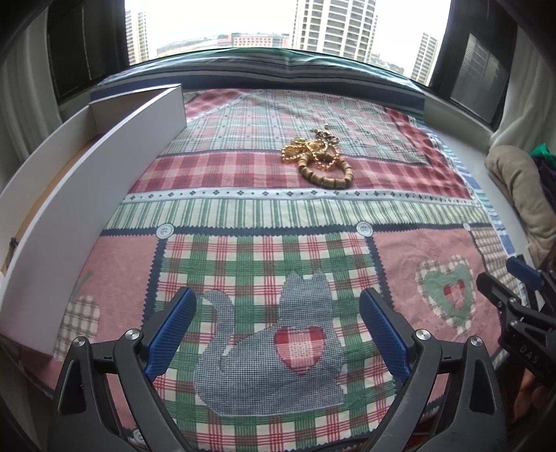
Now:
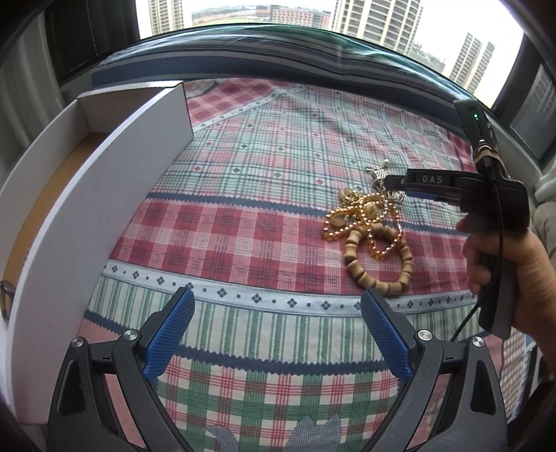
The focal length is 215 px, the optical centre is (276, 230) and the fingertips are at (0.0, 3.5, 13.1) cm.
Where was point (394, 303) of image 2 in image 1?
[343, 192]
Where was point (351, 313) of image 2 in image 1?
[310, 197]
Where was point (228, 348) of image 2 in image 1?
[222, 223]
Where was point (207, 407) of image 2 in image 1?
[205, 273]
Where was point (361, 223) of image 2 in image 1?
[309, 153]
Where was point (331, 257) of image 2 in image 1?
[289, 170]
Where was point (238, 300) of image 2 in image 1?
[227, 194]
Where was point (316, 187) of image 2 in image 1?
[275, 140]
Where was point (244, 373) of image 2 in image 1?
[235, 238]
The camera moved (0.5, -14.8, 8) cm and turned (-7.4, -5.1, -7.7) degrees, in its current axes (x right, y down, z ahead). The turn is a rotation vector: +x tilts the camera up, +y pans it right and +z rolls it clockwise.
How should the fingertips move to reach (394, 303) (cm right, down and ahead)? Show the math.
In image 1: (343, 192)
Lens distortion: too large to triangulate
Depth by eye ~ 18.8 cm
Right of the camera ~ 12.2 cm
Down from the camera ~ 7.5 cm
From the fingertips = (right, down, depth) - fingertips = (12.2, 7.5, 18.8) - (0.0, 3.5, 13.1) = (12.2, 4.0, 5.7) cm
If I closed now, would that point be between the fingertips? no
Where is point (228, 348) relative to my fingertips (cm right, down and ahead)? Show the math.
In image 1: (222, 223)
Lens distortion: too large to triangulate
Depth by eye ~ 16.3 cm
Right of the camera ~ -4.2 cm
Down from the camera ~ 10.2 cm
From the fingertips = (right, down, depth) - fingertips = (-4.2, 10.2, 16.3) - (0.0, 3.5, 13.1) = (-4.2, 6.7, 3.2) cm
If I closed now, would that point be between the fingertips? no
